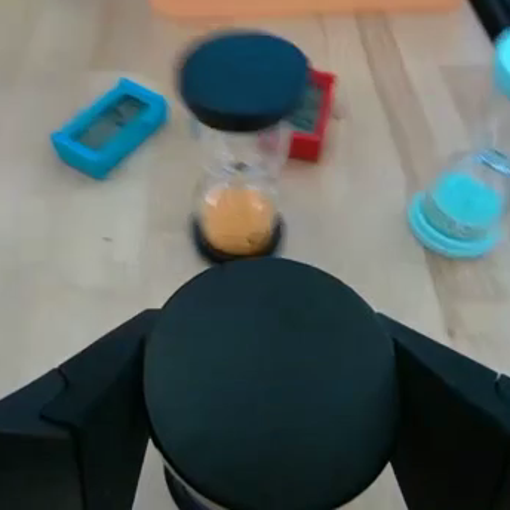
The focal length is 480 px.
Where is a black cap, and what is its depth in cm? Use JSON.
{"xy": [245, 67], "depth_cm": 16.3}
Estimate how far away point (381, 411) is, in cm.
7.9
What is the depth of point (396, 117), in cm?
29.5
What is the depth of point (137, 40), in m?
0.340
